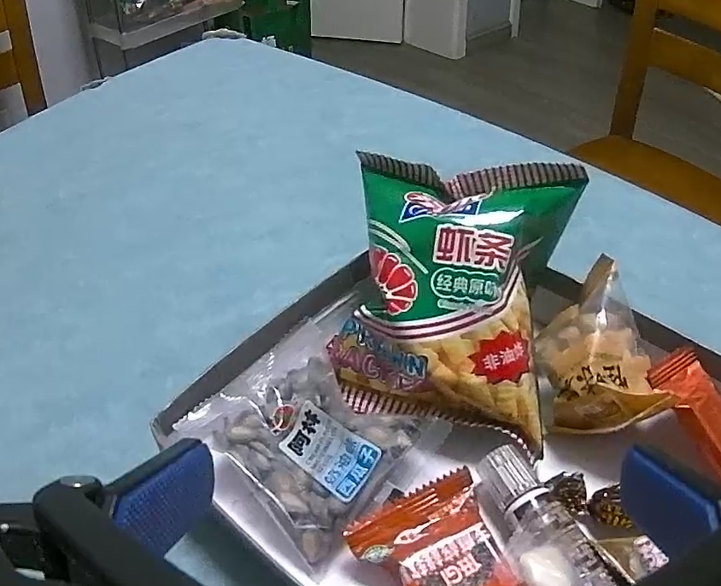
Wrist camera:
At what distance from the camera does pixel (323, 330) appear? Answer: The camera is 319 mm from pixel (323, 330).
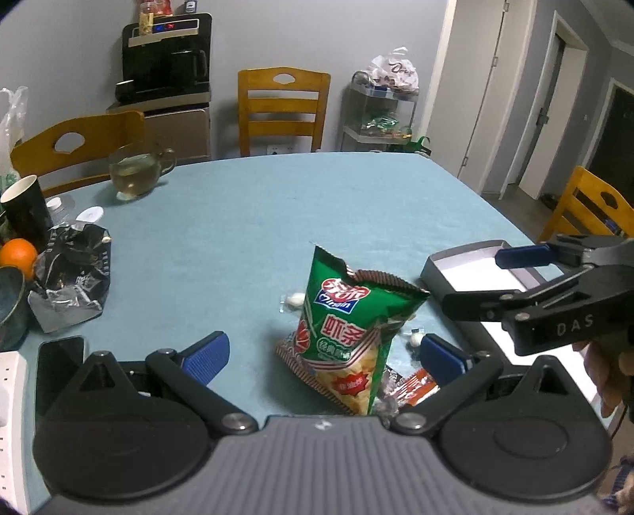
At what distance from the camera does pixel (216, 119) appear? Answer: The camera is 1346 mm from pixel (216, 119).
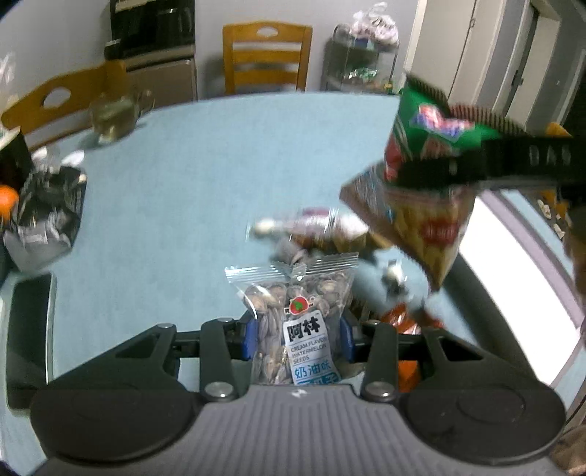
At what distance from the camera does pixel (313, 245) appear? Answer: The camera is 276 mm from pixel (313, 245).
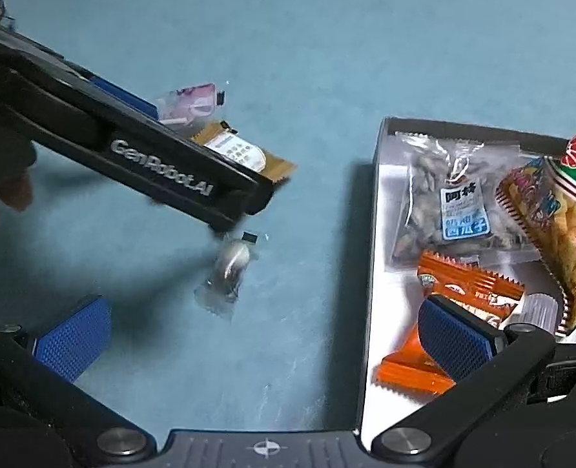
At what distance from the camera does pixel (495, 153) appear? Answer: The camera is 297 mm from pixel (495, 153).
